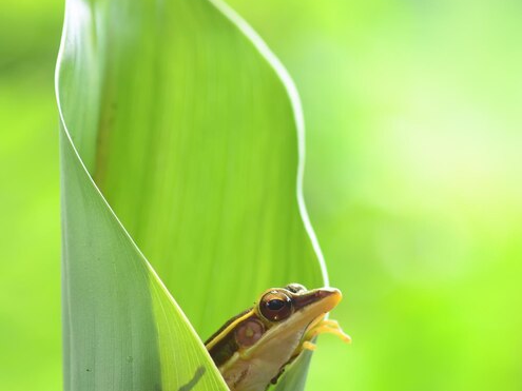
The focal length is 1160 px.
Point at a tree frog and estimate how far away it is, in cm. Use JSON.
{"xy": [270, 339], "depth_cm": 22.4}
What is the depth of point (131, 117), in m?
0.222
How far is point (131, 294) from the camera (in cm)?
16.7
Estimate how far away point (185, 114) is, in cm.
23.2
